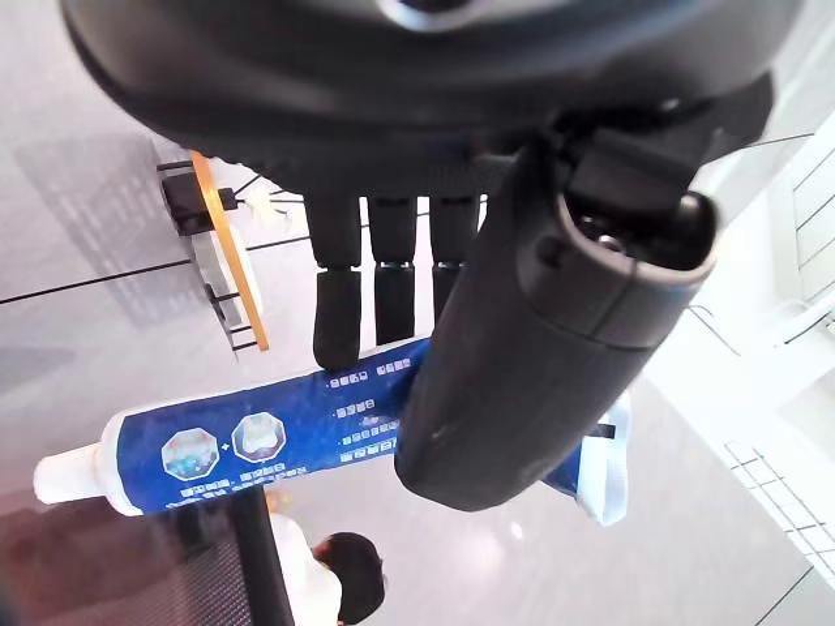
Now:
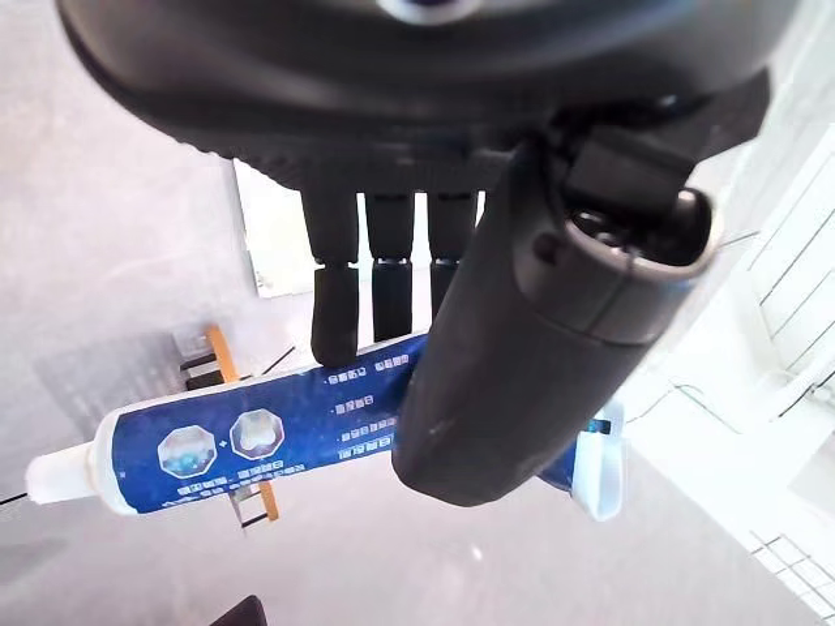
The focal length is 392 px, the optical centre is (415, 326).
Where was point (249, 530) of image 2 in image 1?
hidden
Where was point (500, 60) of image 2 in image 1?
on the gripper
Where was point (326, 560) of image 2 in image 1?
hidden
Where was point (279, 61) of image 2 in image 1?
on the gripper
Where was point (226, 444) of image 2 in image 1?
on the gripper
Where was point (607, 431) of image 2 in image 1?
moved
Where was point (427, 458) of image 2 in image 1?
on the gripper
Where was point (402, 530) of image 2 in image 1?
hidden
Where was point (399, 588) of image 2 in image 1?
hidden
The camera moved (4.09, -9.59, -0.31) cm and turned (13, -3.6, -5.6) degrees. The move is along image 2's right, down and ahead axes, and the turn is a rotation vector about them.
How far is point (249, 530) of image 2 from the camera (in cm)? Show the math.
In image 1: hidden, so can't triangulate
Estimated depth ≈ 106.6 cm
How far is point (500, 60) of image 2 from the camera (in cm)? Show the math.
In image 1: it moves with the camera, so can't triangulate
Estimated depth ≈ 4.1 cm
